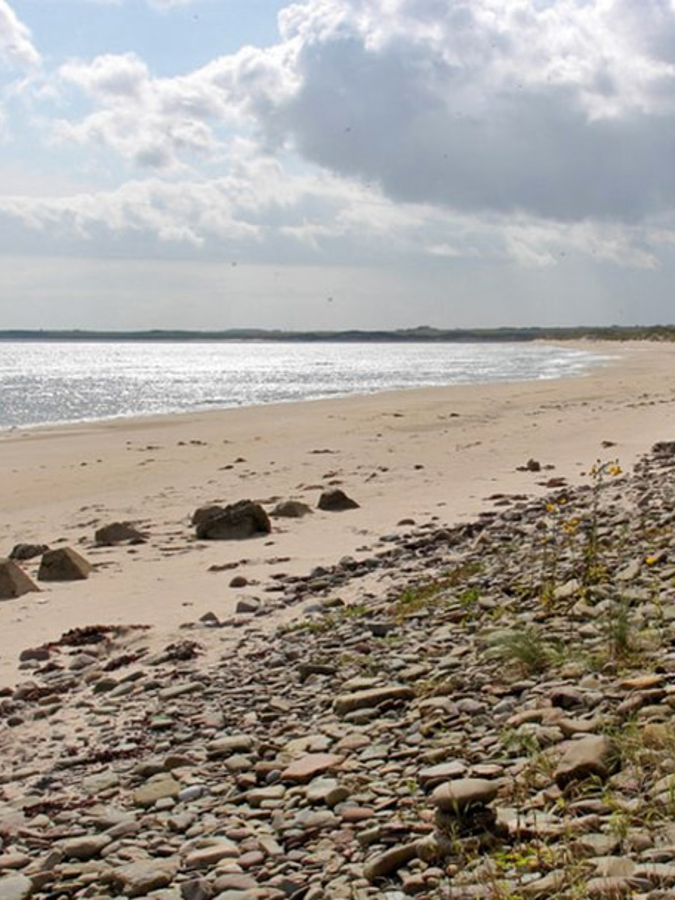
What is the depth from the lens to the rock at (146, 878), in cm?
403.5
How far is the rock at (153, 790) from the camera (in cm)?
486.7
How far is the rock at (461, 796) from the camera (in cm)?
407.8
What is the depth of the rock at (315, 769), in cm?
479.3
